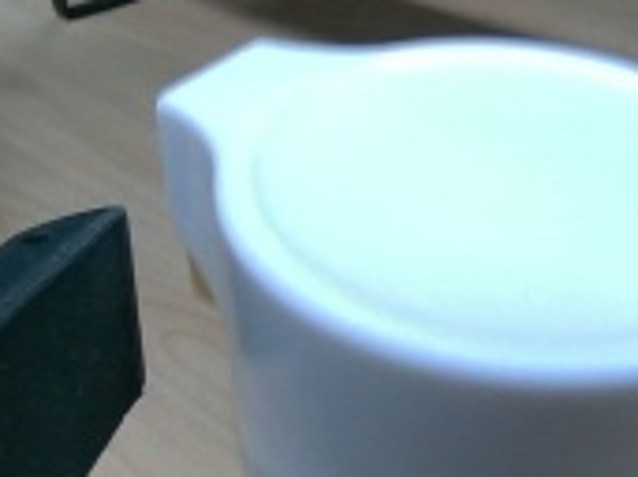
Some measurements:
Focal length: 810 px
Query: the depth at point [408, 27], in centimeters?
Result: About 37.5 centimeters
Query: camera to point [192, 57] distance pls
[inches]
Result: About 14.1 inches
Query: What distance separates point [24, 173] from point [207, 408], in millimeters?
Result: About 125 millimeters
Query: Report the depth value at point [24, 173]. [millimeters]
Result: About 285 millimeters
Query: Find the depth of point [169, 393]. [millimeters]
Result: About 207 millimeters
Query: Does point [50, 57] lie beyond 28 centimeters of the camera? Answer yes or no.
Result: Yes
